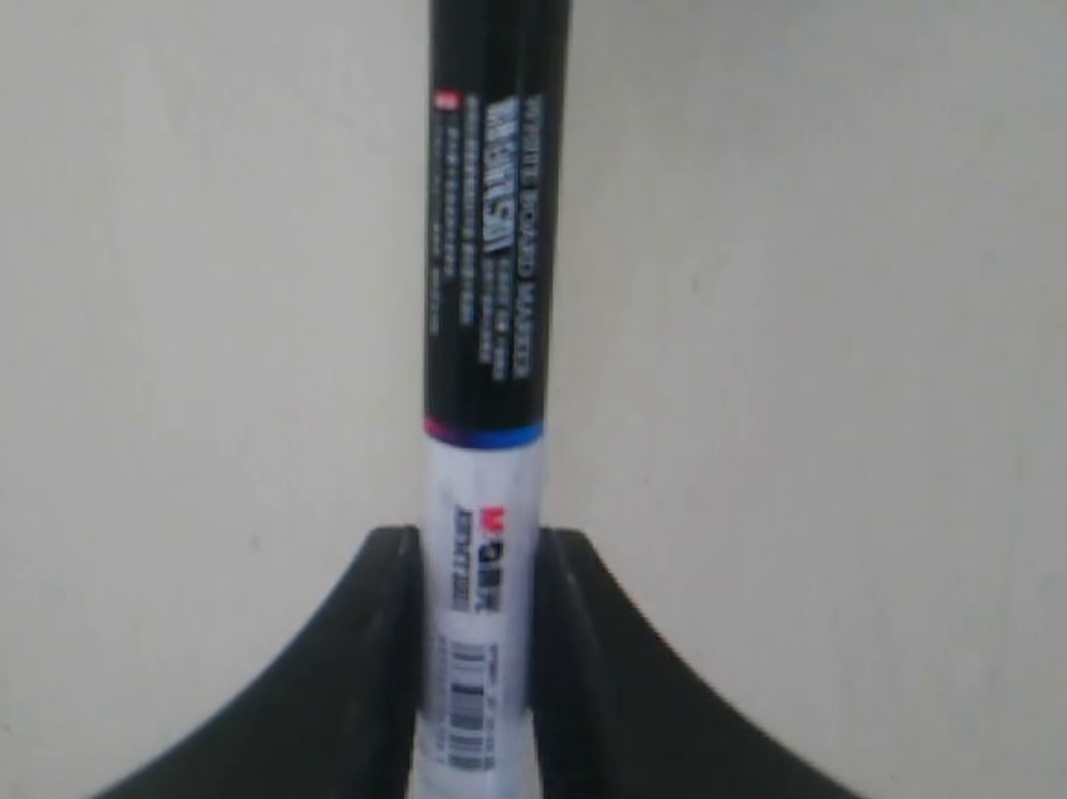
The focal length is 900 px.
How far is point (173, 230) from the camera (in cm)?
16.3
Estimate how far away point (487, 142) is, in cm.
8.7
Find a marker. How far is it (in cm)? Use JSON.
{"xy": [498, 6], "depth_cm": 8.3}
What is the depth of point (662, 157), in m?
0.131
